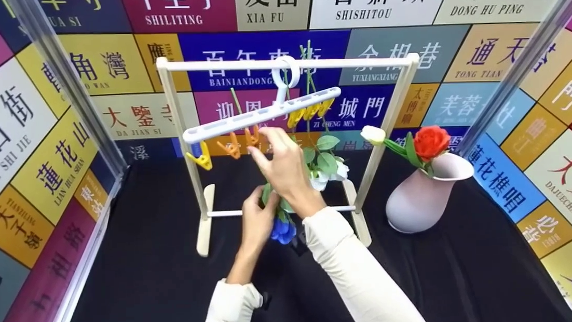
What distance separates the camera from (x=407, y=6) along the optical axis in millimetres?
649

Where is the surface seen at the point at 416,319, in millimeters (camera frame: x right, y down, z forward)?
(162, 197, 356)

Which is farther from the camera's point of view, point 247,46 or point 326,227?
point 247,46

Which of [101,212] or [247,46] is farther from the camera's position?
[101,212]

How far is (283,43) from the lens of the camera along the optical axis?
68.0 cm

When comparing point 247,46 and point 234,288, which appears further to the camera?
point 247,46

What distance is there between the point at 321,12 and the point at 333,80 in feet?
0.660

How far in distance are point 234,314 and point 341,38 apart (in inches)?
25.27

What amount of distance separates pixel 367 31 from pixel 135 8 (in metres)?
0.542

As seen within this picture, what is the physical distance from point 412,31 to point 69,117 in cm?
92.0

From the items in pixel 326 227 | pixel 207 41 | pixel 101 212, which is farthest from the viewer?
pixel 101 212

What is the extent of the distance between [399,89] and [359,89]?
320mm

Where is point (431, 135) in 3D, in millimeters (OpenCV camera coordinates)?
(290, -51, 567)

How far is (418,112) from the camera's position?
0.910 meters

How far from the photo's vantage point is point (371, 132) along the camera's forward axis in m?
0.548

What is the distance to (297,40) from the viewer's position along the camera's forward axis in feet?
2.216

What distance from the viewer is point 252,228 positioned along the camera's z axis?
1.599 feet

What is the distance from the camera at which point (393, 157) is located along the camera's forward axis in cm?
67.9

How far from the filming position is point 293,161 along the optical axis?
443 mm

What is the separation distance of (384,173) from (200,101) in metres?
0.551

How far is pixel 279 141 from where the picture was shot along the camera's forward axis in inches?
17.53

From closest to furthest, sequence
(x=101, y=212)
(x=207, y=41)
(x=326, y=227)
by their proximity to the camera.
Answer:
(x=326, y=227), (x=207, y=41), (x=101, y=212)

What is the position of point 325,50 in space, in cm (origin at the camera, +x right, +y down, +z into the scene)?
(10.1, -28.5, 70.7)
